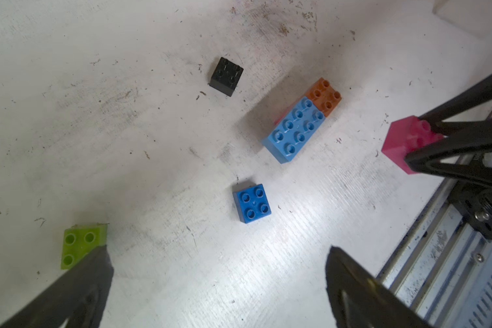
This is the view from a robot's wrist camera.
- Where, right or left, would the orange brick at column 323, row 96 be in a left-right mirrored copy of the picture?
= left
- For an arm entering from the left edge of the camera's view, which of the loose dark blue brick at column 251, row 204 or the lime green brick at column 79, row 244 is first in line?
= the lime green brick
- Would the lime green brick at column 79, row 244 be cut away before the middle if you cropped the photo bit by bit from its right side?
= no
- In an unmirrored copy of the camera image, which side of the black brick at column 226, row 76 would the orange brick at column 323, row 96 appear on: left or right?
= right
